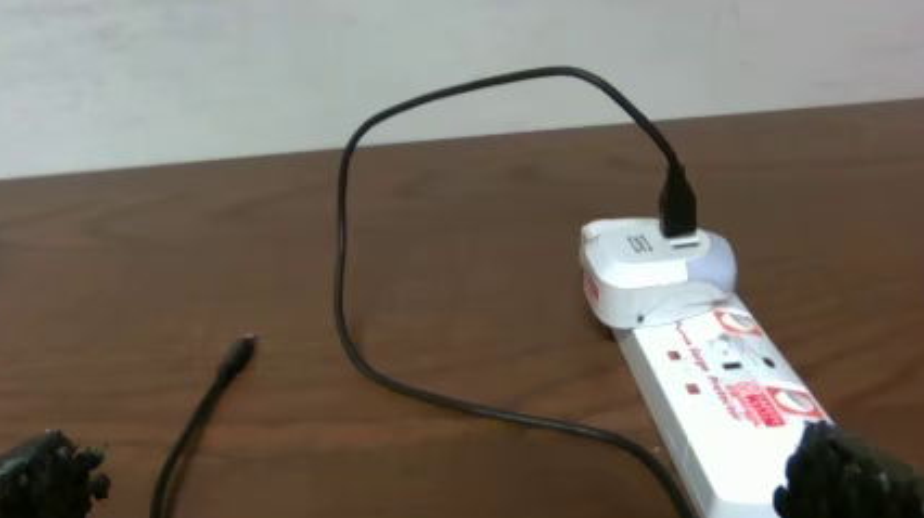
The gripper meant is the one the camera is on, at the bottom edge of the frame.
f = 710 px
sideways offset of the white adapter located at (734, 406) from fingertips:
right: 12.8cm
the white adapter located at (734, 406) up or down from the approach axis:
down
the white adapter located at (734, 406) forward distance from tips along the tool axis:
16.5cm
